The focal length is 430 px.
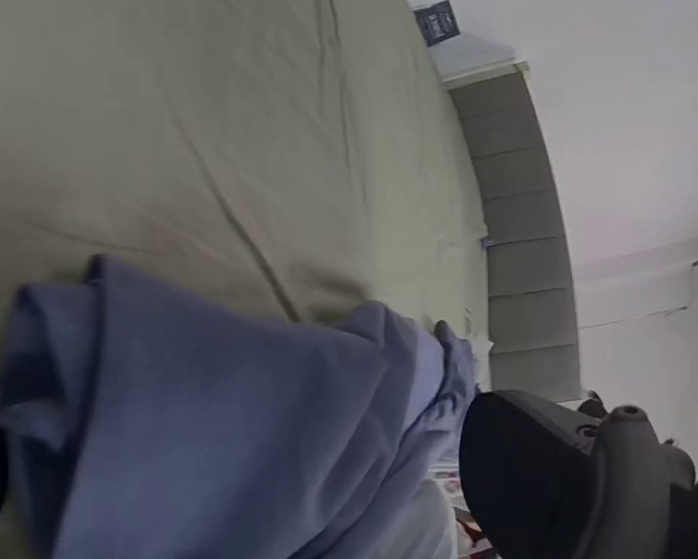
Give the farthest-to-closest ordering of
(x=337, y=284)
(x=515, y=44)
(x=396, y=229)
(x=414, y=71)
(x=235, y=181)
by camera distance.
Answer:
1. (x=515, y=44)
2. (x=414, y=71)
3. (x=396, y=229)
4. (x=337, y=284)
5. (x=235, y=181)

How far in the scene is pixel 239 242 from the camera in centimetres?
16.7

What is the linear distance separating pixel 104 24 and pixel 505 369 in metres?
1.330

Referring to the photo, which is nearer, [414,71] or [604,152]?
[414,71]

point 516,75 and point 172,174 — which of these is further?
point 516,75

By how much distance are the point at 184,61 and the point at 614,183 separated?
77.41 inches

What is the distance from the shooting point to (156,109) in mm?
122

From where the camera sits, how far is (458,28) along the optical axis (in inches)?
50.39

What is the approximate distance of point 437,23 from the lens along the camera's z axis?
1247mm

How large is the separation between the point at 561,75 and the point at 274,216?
1809 millimetres

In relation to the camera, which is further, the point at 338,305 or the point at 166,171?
the point at 338,305

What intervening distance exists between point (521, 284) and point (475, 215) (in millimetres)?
272

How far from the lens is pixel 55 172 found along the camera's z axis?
0.287ft

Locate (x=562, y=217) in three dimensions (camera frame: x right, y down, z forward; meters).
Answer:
(0.691, -0.164, 1.278)

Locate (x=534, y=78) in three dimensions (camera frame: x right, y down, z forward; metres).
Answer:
(0.808, -0.762, 1.547)

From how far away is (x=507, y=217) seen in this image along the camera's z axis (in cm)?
132.5

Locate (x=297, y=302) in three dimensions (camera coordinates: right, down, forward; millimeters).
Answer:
(-25, 11, 212)

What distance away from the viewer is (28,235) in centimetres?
8.1

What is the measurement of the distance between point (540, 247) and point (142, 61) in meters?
1.350

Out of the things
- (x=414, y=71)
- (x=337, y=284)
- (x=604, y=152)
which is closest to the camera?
(x=337, y=284)

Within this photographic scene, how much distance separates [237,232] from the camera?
0.545 ft

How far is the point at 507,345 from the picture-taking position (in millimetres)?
1268

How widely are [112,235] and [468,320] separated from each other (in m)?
0.905
